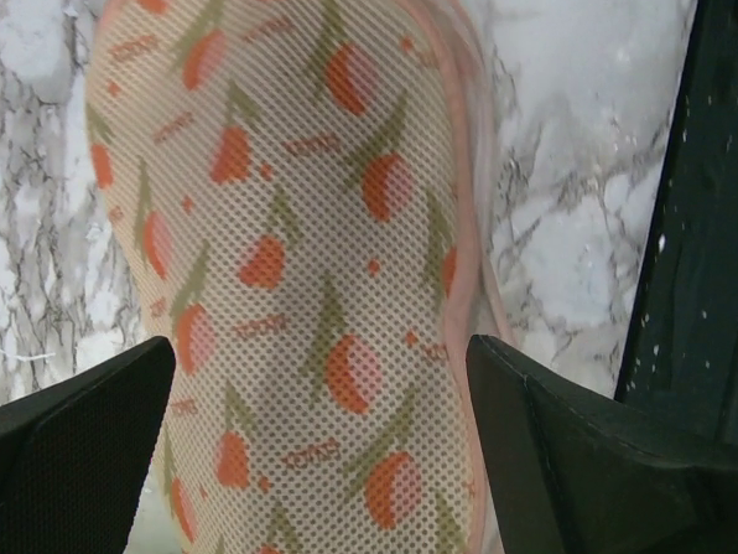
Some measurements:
laundry bag position in the image: (300, 260)
